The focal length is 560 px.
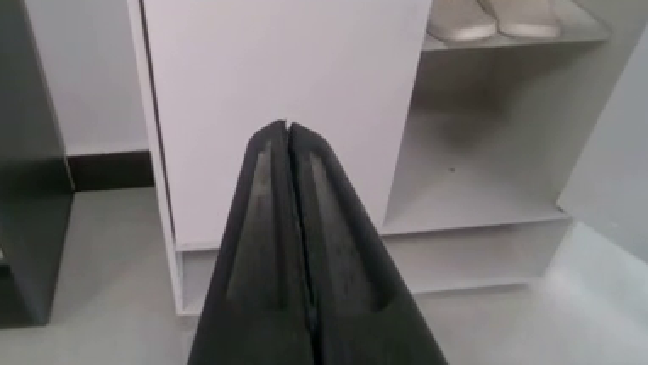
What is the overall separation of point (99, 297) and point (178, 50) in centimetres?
42.1

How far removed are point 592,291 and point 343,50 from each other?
561 mm

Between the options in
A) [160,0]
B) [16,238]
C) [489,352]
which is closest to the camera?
[160,0]

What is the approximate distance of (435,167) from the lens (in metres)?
0.770

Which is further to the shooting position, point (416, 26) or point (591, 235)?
point (591, 235)

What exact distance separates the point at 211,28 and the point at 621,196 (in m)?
0.491

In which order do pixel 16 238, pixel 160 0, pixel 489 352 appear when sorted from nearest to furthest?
pixel 160 0
pixel 16 238
pixel 489 352

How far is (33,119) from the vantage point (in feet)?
2.235

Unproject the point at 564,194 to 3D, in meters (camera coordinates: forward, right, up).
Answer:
(0.719, 0.287, -0.013)

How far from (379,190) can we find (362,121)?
101mm

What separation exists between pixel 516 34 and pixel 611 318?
17.13 inches

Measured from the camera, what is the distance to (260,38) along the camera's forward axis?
472mm

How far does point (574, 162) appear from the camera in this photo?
70.2 centimetres

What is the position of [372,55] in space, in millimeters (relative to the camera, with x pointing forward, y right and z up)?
(508, 42, 115)

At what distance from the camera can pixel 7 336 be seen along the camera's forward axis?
0.671m

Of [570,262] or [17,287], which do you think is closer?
[17,287]

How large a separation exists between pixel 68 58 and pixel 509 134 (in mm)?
633

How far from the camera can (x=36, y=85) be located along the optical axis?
2.309ft

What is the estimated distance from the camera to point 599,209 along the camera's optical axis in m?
0.691

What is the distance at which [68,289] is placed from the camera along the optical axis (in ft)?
2.393

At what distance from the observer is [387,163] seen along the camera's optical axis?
599 mm

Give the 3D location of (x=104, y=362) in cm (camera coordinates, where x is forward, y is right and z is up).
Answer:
(66.5, -27.4, -22.5)

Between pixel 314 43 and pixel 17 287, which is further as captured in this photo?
pixel 17 287
